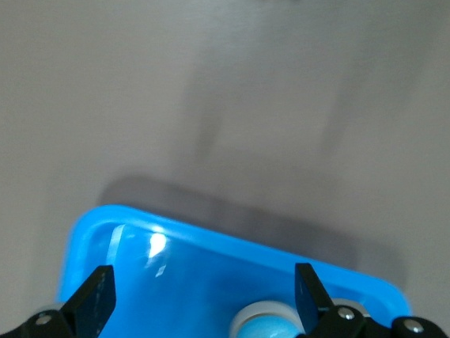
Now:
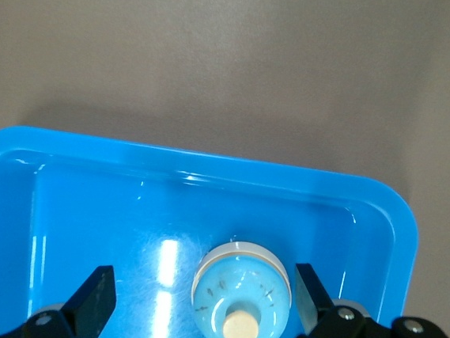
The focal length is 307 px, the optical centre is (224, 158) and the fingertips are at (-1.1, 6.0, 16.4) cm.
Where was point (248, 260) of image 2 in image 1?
[277, 319]
